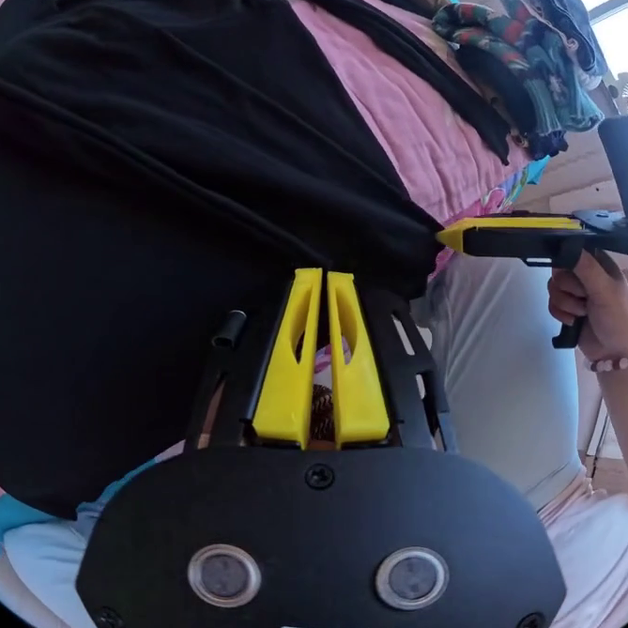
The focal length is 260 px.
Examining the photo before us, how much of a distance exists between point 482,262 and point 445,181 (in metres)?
0.110

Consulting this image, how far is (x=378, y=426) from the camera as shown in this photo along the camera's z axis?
0.066 metres

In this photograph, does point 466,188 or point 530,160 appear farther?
point 530,160

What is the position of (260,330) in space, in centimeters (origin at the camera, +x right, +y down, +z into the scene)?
(-1.8, 0.6, 9.0)

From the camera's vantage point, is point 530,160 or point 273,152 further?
point 530,160

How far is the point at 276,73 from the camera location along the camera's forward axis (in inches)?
5.06

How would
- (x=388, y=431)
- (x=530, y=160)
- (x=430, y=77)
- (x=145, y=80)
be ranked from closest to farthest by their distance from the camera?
(x=388, y=431)
(x=145, y=80)
(x=430, y=77)
(x=530, y=160)

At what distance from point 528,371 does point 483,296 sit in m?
0.093

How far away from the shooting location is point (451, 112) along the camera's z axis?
0.746ft

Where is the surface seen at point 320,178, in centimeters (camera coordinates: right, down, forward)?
(0.3, -8.4, 15.1)

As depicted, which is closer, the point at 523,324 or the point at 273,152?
the point at 273,152

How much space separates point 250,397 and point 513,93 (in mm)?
487

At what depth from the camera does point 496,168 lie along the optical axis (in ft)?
0.883

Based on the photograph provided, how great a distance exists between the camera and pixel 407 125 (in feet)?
0.627

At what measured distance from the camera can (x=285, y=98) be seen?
0.440 feet

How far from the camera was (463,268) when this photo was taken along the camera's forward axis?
0.282 metres

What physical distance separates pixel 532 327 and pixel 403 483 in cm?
26.4

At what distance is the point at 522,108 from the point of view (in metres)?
0.233

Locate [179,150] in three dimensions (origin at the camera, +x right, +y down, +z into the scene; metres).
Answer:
(-0.073, -0.083, 0.112)

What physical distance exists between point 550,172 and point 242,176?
4.649 feet

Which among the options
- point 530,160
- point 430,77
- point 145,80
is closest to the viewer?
point 145,80

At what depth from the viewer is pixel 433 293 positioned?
314mm

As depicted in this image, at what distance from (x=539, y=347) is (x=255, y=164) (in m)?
0.296
